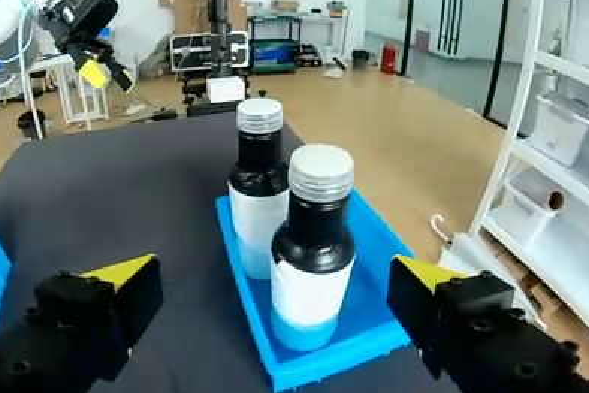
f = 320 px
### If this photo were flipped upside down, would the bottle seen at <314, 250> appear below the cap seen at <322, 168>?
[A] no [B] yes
A

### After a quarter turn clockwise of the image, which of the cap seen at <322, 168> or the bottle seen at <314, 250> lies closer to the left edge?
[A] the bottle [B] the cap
A

